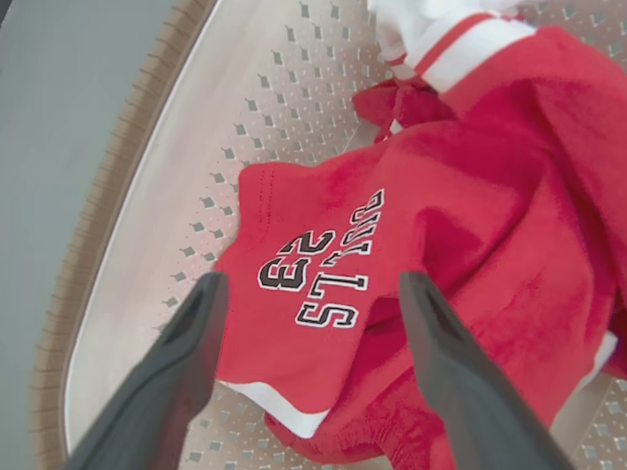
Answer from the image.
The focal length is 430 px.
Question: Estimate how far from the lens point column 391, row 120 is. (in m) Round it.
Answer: 0.24 m.

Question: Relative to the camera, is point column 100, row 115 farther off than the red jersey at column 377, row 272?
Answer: Yes.

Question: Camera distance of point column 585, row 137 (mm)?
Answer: 128 mm.

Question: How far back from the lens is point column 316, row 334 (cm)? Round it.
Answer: 18 cm.

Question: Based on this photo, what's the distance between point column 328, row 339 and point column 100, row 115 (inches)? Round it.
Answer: 13 in.

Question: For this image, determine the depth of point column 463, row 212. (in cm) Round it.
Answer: 16 cm.

